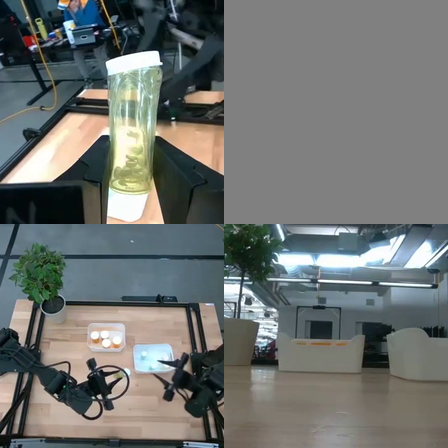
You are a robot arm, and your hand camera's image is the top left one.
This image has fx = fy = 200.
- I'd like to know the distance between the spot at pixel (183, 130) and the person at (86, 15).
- It's about 238.7 cm.
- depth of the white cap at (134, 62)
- Somewhere near 9.3 cm.
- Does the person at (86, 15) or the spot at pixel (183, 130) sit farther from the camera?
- The person at (86, 15) is further away.
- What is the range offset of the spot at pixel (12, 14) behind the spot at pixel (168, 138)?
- That's about 184.0 cm.
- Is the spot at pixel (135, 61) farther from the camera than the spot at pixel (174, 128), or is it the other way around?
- Probably the spot at pixel (174, 128).
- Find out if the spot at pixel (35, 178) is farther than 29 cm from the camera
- Yes
